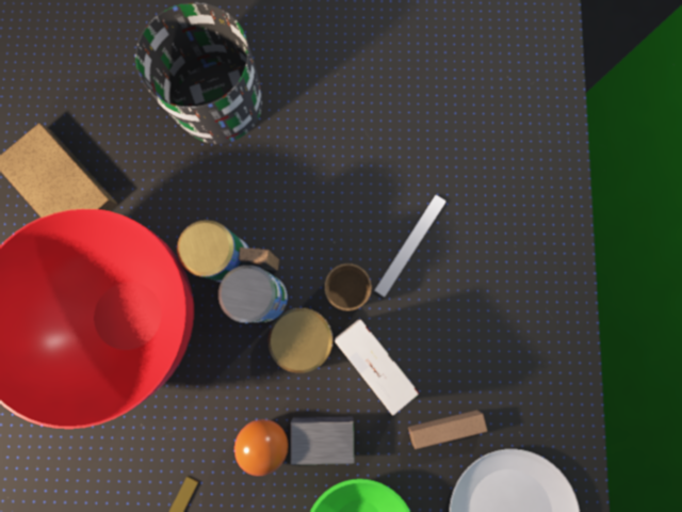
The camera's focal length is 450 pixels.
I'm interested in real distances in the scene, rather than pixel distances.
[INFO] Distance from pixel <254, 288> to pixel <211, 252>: 6.6cm
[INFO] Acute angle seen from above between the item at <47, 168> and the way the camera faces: 43°
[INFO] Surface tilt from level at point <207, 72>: 0°
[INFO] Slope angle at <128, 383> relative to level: 48°
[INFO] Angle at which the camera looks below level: 82°
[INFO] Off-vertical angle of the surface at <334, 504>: 50°
